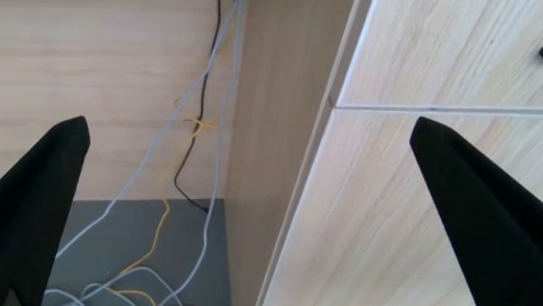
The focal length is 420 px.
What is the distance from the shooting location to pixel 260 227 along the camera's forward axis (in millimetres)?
682

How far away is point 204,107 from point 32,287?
0.927 m

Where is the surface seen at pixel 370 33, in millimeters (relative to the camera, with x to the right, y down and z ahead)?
(73, -88, 330)

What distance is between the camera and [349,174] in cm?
45.8

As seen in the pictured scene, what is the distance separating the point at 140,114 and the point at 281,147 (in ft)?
1.813

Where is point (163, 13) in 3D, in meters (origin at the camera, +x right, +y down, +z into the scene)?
(-0.209, -0.270, 0.817)

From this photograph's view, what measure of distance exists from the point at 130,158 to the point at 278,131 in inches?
25.42

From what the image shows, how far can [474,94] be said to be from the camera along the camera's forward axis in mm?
396

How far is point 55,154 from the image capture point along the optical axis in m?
0.102

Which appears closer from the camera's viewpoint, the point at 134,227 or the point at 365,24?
the point at 365,24

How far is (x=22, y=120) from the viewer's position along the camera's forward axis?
953 mm

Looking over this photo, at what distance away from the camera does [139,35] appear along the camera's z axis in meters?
0.842

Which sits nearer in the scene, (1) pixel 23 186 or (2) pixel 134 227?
(1) pixel 23 186

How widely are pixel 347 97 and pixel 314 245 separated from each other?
25.1 centimetres

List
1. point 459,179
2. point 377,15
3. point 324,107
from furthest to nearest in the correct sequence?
point 324,107, point 377,15, point 459,179

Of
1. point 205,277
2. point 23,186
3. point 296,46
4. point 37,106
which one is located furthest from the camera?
point 205,277

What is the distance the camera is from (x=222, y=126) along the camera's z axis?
1049 millimetres

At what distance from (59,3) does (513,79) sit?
747 mm

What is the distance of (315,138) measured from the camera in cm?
42.0

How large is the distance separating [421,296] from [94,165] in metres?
0.817

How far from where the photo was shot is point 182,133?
1049 mm

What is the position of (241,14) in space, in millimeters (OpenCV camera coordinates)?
(-56, -256, 800)

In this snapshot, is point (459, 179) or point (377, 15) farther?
point (377, 15)
